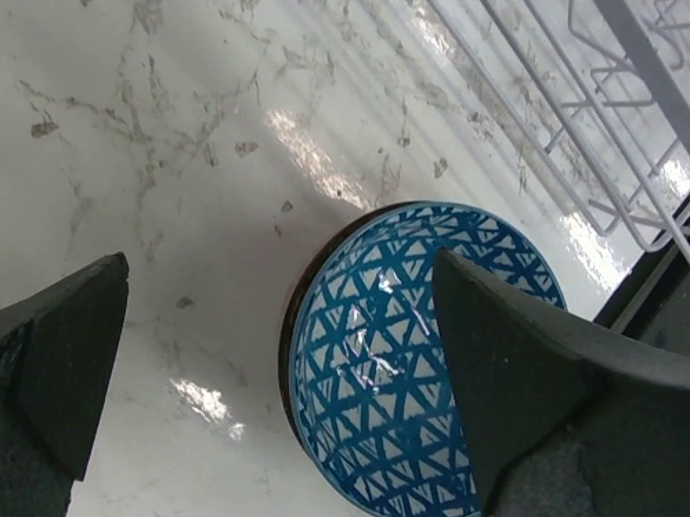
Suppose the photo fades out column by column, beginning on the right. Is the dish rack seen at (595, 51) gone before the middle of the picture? yes
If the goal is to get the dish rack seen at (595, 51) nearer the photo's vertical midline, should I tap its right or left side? right
